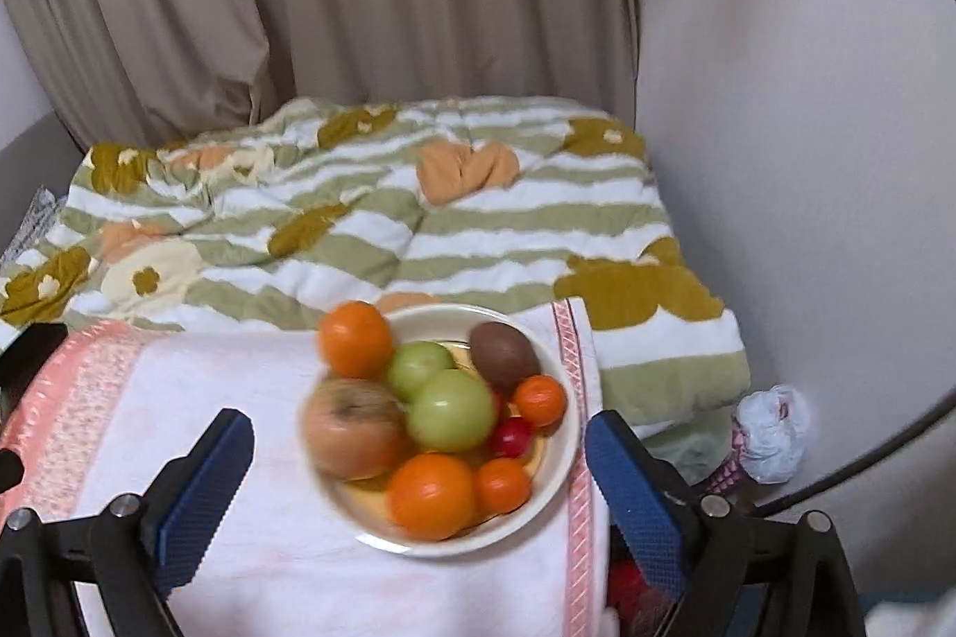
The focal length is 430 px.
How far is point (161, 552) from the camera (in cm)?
5.9
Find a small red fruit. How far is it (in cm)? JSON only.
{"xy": [511, 437], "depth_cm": 26.7}
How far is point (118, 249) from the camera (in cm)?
86.1
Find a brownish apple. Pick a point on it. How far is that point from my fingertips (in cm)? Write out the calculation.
Where the fingertips would meet: at (419, 417), depth ≈ 12.9 cm
Brownish apple: at (356, 437), depth ≈ 24.6 cm
Forward = object depth - fingertip depth = 24.6 - 12.9 = 11.7 cm
Right of the fingertips ≈ -3.7 cm
Down from the fingertips ≈ 4.6 cm
Distance = √(forward² + right² + down²) = √(11.7² + (-3.7)² + 4.6²) = 13.1 cm
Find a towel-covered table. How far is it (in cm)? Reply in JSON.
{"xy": [290, 589], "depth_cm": 23.9}
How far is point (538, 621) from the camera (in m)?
0.20
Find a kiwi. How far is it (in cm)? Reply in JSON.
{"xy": [504, 355], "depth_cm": 28.9}
